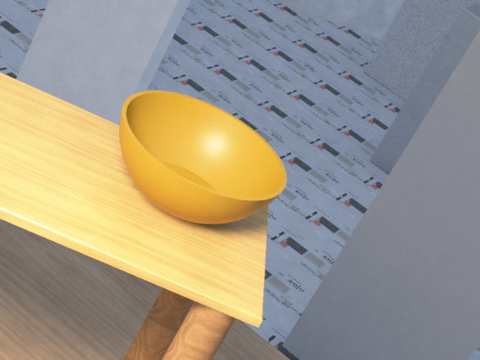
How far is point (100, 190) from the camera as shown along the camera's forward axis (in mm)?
759

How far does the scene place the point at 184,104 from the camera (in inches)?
32.42

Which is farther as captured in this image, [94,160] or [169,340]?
[169,340]

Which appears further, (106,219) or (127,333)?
(127,333)

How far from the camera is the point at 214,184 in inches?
32.34

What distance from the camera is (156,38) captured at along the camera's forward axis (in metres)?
2.516

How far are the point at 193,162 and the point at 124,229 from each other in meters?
0.110

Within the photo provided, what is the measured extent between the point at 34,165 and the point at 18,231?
1.286 ft

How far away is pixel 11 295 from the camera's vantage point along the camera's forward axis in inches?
41.08

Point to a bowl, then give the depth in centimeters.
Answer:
(197, 157), 82.9 centimeters

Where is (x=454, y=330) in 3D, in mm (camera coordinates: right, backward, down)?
(401, -2173, 281)

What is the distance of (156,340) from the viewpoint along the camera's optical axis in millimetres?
897

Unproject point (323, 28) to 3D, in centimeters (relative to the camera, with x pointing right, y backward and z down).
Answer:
(29.1, -405.2, -52.6)

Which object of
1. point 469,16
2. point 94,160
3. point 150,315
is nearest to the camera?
point 94,160

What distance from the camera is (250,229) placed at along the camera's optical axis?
80.5 cm

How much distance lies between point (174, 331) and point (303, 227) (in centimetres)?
193.1

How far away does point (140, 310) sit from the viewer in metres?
1.113

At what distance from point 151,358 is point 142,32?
1692 mm
